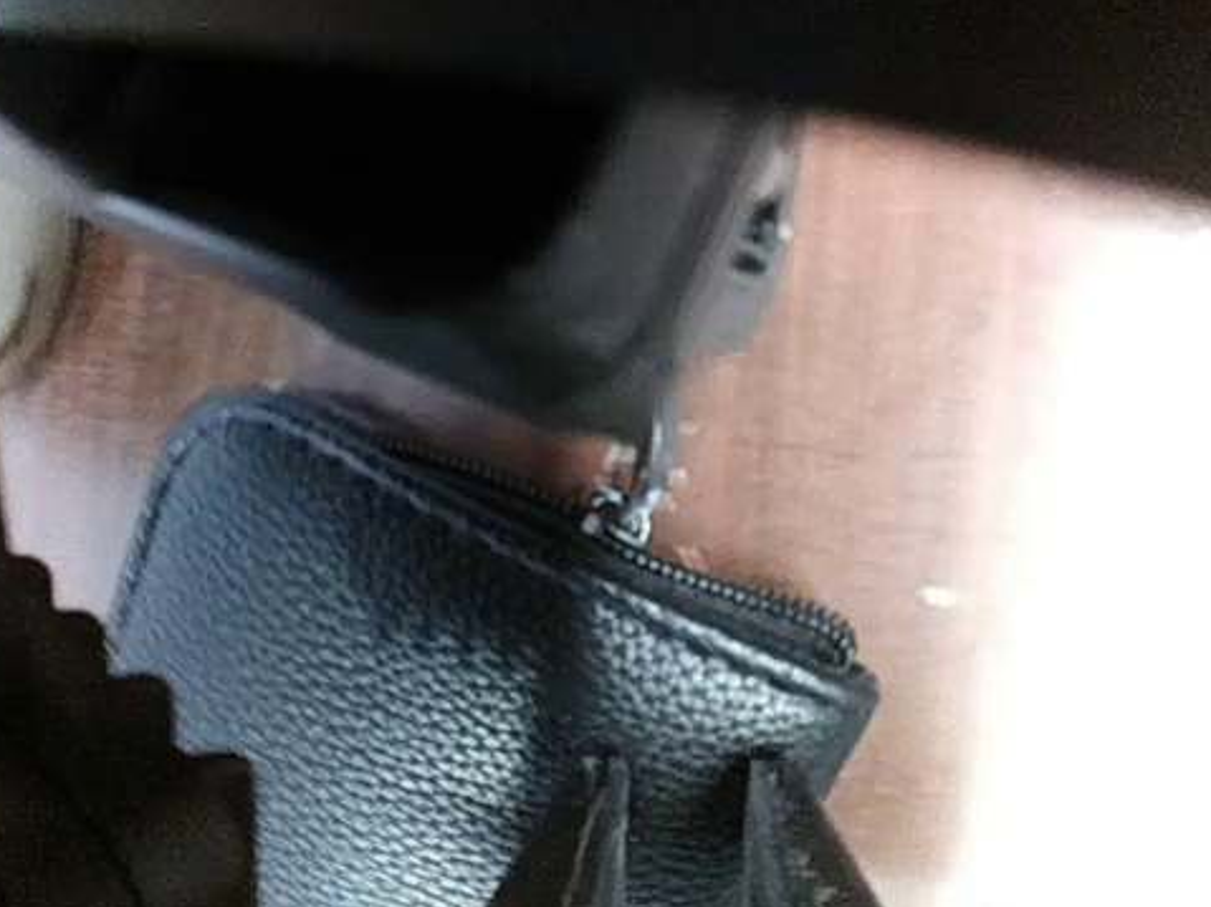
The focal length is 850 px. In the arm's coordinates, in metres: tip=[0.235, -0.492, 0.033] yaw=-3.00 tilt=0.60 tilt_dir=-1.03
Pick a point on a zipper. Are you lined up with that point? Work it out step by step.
Zipper: pixel (817, 620)
Where the gripper would land, going straight down: (722, 727)
Error right in the picture ~ 0.014 m
Error up in the picture ~ 0.017 m
Picture right, in the arm's axes = (cos(yaw), sin(yaw)) = (cos(-3.00), sin(-3.00)) = (-0.990, -0.141)
Picture up, in the arm's axes = (-sin(yaw), cos(yaw)) = (0.141, -0.990)
Move = error right * picture right + error up * picture up = 0.014 * (-0.990, -0.141) + 0.017 * (0.141, -0.990) = (-0.011, -0.019) m
Target = tip + move = (0.235, -0.492) + (-0.011, -0.019) = (0.224, -0.511) m
Distance to move = sqrt((-0.011)**2 + (-0.019)**2) = 0.022 m
Lined up (within 0.02 m)? 0.022 >= 0.02, so no
